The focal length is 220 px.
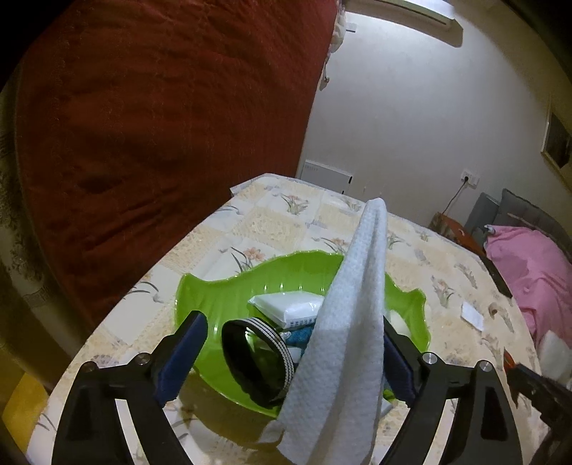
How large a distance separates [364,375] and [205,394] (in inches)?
5.24

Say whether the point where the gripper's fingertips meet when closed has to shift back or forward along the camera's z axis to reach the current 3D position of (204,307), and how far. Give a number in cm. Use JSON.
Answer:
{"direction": "forward", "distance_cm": 5.4}

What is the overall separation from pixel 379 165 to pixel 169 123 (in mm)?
1573

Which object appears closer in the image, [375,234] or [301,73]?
[375,234]

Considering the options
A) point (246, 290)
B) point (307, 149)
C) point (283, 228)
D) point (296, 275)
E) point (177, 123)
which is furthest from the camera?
point (307, 149)

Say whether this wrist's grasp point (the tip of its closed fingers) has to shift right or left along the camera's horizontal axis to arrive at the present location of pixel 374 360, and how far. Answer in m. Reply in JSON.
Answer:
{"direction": "right", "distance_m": 0.036}

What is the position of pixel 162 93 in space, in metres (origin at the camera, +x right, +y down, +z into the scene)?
(-0.251, -0.318, 0.306)

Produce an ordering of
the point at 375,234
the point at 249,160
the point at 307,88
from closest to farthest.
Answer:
1. the point at 375,234
2. the point at 249,160
3. the point at 307,88

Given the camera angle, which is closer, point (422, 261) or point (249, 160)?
point (422, 261)

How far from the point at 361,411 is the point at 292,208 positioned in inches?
14.43

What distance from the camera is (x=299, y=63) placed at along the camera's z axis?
84.3 centimetres

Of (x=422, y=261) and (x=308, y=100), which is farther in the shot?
(x=308, y=100)

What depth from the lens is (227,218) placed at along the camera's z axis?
0.339 meters

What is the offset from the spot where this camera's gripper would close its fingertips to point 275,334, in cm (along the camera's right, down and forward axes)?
(-0.8, 2.4, 1.9)

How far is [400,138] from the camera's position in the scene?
4.483ft

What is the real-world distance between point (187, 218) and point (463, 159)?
6.270 feet

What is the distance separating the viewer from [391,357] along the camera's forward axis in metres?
0.076

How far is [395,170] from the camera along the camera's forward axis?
150.9cm

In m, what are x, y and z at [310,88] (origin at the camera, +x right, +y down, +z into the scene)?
(0.153, -1.097, 1.180)

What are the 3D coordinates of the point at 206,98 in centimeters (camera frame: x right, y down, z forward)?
(-20.5, -39.2, 43.6)

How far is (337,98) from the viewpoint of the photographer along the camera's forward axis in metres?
1.368

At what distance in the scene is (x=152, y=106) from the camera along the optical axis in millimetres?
300

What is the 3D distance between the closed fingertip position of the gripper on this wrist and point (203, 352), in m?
0.081

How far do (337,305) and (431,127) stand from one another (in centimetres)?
182.1

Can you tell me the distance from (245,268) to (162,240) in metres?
0.360

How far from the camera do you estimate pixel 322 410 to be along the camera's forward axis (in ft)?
0.264

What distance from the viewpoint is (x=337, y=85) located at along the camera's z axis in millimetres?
1307
